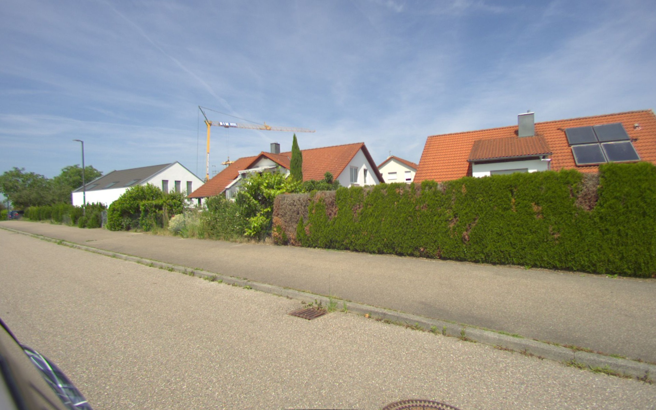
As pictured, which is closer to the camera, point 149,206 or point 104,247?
point 104,247

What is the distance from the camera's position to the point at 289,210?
1088cm

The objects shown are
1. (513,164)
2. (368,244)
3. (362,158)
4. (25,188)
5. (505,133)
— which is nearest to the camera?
(368,244)

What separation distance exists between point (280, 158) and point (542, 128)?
18.3 metres

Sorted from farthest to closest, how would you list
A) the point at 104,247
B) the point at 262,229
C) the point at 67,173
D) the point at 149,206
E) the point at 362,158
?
the point at 67,173
the point at 362,158
the point at 149,206
the point at 104,247
the point at 262,229

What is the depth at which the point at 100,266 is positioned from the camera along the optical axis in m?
9.21

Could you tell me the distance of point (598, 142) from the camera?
57.3ft

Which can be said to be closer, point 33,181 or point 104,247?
point 104,247

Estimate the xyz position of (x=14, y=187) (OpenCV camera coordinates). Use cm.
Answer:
(-4278, -224, 4729)

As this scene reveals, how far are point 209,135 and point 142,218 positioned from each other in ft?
131

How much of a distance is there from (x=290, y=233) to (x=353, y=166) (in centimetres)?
1642

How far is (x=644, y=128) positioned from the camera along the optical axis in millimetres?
17423

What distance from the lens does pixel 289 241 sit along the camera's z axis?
1108 centimetres

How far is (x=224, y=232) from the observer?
42.9ft

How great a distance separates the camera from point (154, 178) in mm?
36429

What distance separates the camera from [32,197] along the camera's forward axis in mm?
48015

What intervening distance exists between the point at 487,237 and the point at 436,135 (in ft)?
60.6

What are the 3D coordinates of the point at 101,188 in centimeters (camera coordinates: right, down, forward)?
(-2512, -167, 3875)

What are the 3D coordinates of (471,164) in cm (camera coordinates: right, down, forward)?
(859, -220, 1969)

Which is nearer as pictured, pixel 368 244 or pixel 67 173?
pixel 368 244

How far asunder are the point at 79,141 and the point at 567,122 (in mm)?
32281

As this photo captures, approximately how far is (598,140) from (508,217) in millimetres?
15671

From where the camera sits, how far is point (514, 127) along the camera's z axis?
21633 mm
